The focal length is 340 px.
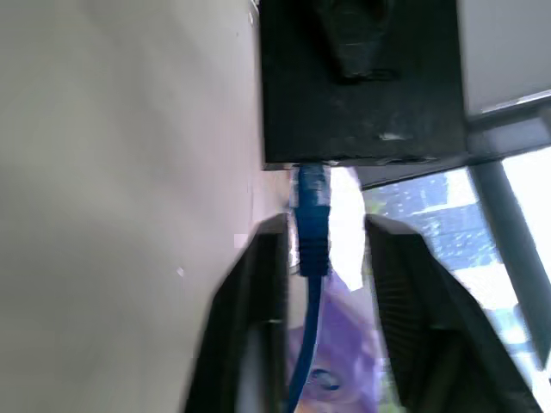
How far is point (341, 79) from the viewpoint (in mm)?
78

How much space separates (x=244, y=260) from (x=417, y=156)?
4.9 cm

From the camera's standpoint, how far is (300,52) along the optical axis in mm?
77

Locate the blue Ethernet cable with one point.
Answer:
(312, 219)

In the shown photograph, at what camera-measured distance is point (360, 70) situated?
2.99 inches

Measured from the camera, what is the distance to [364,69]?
76 mm

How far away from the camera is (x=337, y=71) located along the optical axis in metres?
0.077

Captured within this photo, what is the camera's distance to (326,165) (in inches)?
3.35

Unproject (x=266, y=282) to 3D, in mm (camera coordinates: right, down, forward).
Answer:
(-1, 16, 70)

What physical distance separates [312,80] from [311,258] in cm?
4.6

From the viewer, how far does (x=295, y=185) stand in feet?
0.290

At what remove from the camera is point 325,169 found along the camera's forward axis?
0.088 metres

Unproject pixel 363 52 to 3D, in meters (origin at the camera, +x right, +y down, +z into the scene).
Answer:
(0.020, -0.034, 0.074)
